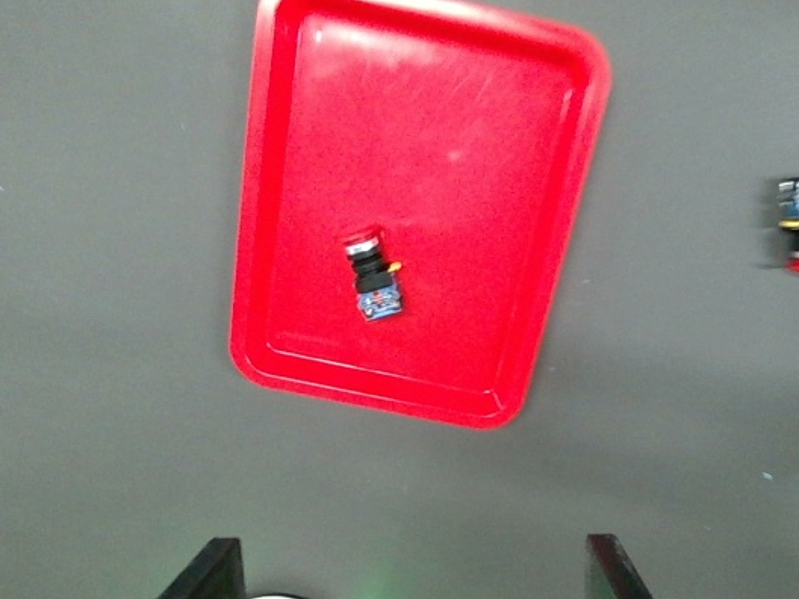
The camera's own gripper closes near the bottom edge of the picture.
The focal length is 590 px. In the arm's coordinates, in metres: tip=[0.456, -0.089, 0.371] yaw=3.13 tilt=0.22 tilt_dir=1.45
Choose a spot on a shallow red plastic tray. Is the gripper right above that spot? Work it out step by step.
Shallow red plastic tray: at (297, 165)
Going straight down, the gripper lands at: (452, 293)
Offset right in the image ≈ -0.127 m
Offset up in the image ≈ 0.113 m
Image right, in the arm's axes = (cos(yaw), sin(yaw)) = (cos(3.13), sin(3.13)) = (-1.000, 0.012)
Image up, in the arm's axes = (-sin(yaw), cos(yaw)) = (-0.012, -1.000)
Move = offset right × image right + offset up × image up = -0.127 × (-1.000, 0.012) + 0.113 × (-0.012, -1.000) = (0.126, -0.115) m
Target = tip + move = (0.456, -0.089) + (0.126, -0.115) = (0.582, -0.204) m
Distance to move = √(0.126² + (-0.115)²) = 0.171 m
Lined up (within 0.02 m)? 0.171 ≥ 0.02, so no
